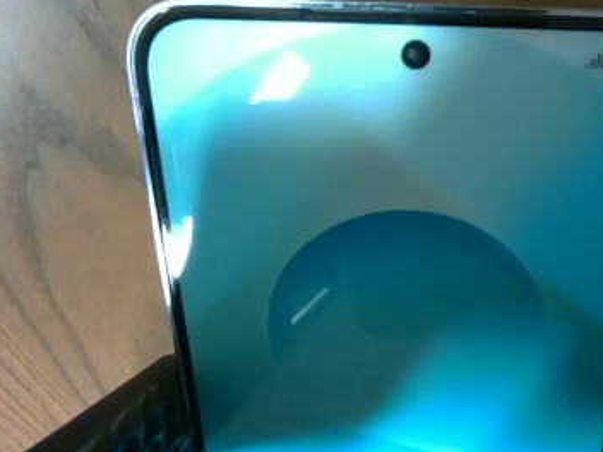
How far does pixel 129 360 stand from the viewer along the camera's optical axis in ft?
0.929

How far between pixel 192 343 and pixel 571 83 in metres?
0.066

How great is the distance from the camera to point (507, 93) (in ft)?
0.213

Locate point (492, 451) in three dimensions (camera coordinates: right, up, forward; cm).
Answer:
(3.1, -3.7, 9.0)

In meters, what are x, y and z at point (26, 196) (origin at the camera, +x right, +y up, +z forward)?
(-0.098, 0.011, 0.219)

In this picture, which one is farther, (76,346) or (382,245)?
(76,346)

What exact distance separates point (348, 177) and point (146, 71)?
29 millimetres

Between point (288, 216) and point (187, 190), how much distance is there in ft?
0.046

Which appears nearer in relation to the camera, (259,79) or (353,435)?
(259,79)

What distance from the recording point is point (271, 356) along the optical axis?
0.291 ft

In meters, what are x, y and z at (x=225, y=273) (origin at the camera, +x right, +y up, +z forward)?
(-0.011, -0.007, 0.083)

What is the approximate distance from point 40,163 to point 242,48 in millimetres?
163

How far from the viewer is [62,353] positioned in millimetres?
277

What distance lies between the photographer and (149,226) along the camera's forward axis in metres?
0.231

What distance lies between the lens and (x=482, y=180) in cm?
7.0

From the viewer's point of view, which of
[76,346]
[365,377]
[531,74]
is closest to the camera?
[531,74]

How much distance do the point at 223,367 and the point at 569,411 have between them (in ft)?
0.180

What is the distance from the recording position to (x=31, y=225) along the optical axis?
0.228 m

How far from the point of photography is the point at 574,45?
61 mm

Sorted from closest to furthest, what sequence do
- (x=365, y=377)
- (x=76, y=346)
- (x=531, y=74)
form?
(x=531, y=74), (x=365, y=377), (x=76, y=346)

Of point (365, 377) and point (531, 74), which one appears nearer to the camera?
point (531, 74)

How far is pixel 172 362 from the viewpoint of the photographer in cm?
9.7
